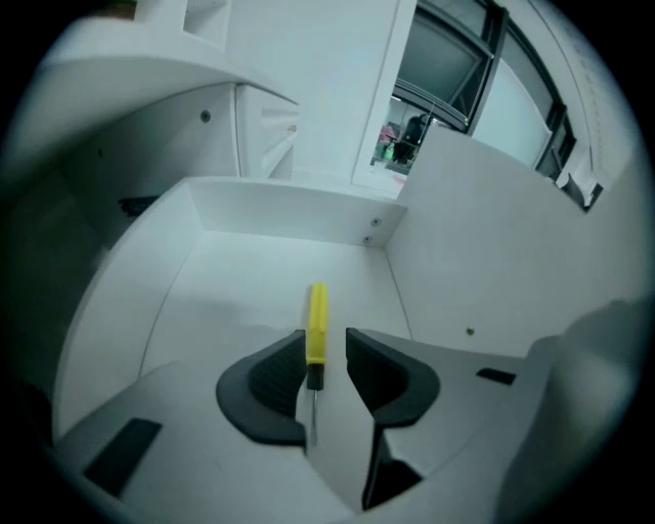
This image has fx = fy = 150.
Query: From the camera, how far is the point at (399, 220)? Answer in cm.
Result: 19.1 cm.
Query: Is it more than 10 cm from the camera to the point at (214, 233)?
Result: Yes
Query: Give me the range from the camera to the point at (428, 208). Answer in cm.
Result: I'd estimate 14.5 cm.
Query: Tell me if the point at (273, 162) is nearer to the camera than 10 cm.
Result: No
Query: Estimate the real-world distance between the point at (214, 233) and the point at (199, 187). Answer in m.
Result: Straight line: 0.067 m.
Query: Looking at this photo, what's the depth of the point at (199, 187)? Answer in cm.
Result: The point at (199, 187) sits about 14.6 cm away.
